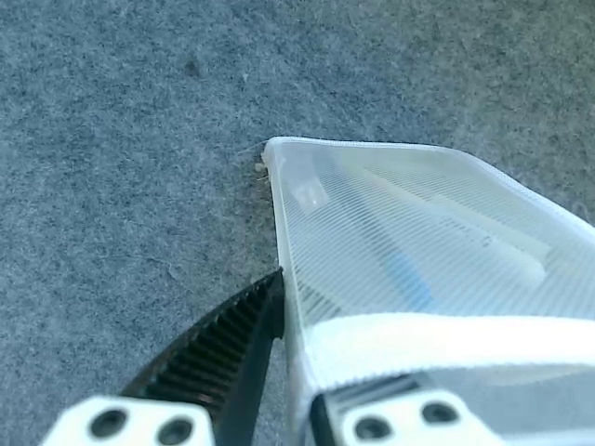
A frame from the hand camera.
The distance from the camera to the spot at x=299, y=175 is 23 centimetres.
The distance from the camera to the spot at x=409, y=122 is 28 centimetres.
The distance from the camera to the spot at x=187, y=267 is 26 centimetres.
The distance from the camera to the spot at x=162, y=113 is 27 centimetres.
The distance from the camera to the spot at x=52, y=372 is 25 centimetres.
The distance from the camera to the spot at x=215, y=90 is 27 centimetres.
